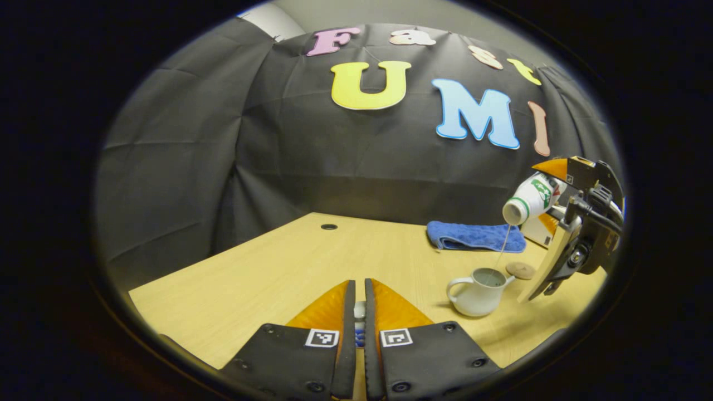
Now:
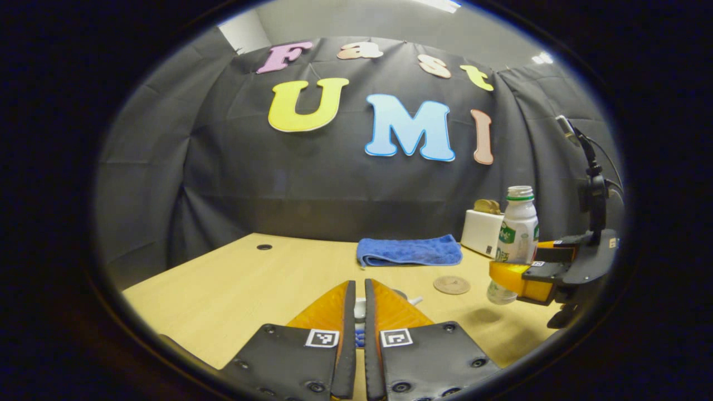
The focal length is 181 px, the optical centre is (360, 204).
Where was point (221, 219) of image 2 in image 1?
[278, 198]
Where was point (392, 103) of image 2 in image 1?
[457, 88]
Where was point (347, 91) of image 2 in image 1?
[410, 74]
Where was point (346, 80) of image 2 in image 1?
[408, 63]
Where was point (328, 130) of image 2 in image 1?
[396, 110]
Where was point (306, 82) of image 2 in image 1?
[366, 64]
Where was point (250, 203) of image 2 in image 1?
[313, 181]
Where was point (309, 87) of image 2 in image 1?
[371, 68]
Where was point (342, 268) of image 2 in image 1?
[416, 250]
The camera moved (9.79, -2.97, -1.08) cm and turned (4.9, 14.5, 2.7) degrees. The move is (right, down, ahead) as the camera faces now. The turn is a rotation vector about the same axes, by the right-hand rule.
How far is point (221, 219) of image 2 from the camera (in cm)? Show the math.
In image 1: (278, 198)
Lens distortion: too large to triangulate
Depth ≈ 69.2 cm
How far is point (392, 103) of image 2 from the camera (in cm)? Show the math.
In image 1: (457, 88)
Lens distortion: too large to triangulate
Depth ≈ 67.5 cm
